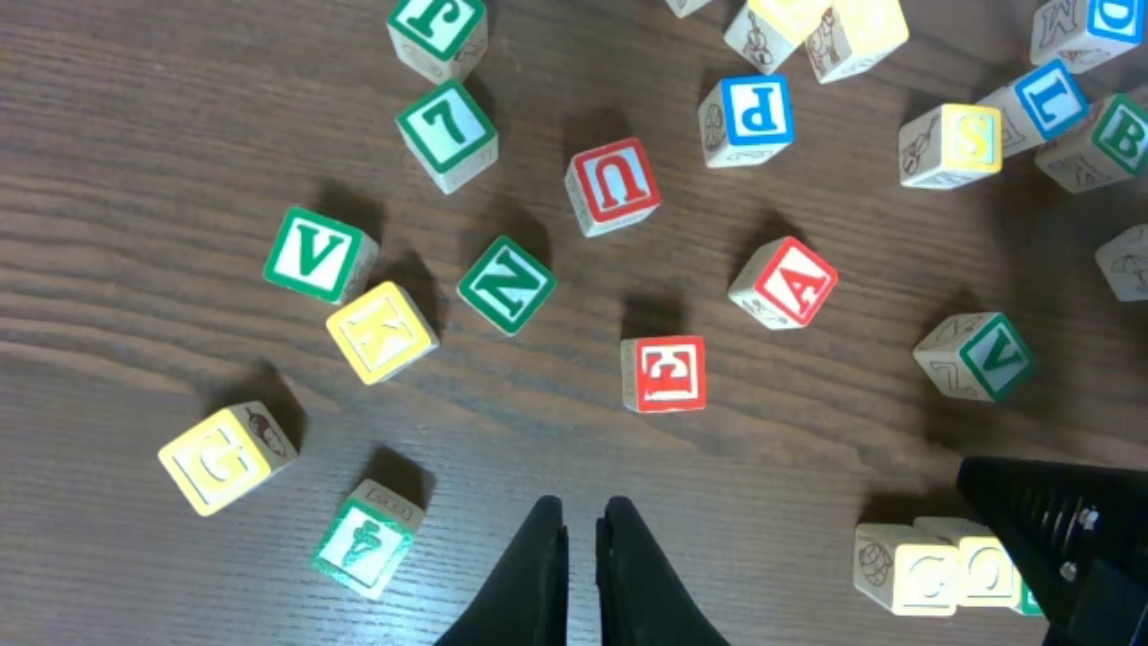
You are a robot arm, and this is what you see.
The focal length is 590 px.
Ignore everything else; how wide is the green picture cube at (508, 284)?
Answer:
About 3.0 centimetres.
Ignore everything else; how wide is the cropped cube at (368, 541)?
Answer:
About 2.9 centimetres.
